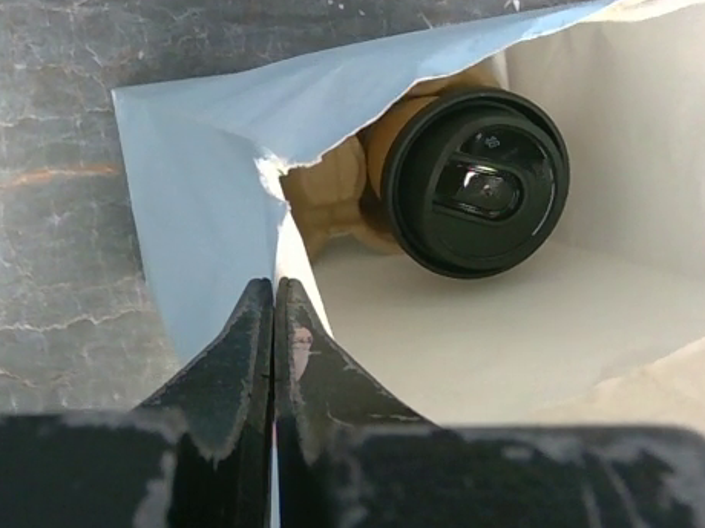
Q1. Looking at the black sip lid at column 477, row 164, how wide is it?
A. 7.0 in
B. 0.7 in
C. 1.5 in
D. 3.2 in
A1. D.

